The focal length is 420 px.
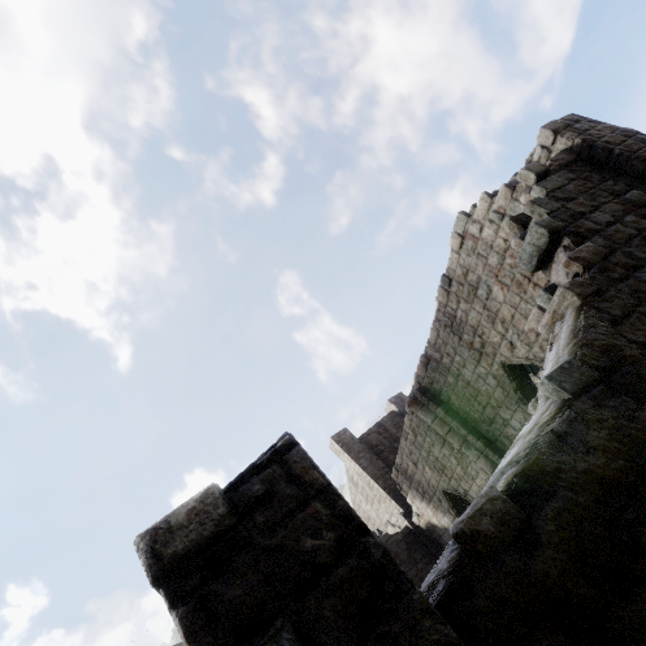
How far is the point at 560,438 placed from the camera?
3.94m

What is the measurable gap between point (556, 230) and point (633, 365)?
9.23 ft

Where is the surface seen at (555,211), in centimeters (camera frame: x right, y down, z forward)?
(388, -184, 718)

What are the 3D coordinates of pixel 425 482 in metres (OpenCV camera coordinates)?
(4.79, 7.48, 19.02)

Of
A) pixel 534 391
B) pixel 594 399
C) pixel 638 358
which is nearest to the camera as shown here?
pixel 594 399

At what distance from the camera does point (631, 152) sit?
26.5ft

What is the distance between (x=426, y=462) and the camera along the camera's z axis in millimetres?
18193

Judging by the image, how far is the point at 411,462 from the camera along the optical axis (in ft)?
62.9

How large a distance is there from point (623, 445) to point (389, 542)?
67.5 feet

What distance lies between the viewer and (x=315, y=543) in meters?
2.77

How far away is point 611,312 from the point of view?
209 inches

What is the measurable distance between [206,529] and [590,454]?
339cm

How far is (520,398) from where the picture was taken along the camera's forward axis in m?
12.6

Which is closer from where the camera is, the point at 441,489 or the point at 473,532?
the point at 473,532

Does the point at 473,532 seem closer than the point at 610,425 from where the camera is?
Yes

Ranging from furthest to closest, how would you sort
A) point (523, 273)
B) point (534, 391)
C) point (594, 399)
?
point (534, 391) > point (523, 273) > point (594, 399)

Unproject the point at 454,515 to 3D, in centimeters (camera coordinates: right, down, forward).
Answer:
(591, 868, 1827)

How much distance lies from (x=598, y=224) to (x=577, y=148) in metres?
2.64

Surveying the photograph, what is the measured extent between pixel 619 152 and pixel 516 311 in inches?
174

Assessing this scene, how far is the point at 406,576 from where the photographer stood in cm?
265

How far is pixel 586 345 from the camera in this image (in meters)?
4.91

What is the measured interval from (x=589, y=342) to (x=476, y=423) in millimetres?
10573

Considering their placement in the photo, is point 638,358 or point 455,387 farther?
point 455,387
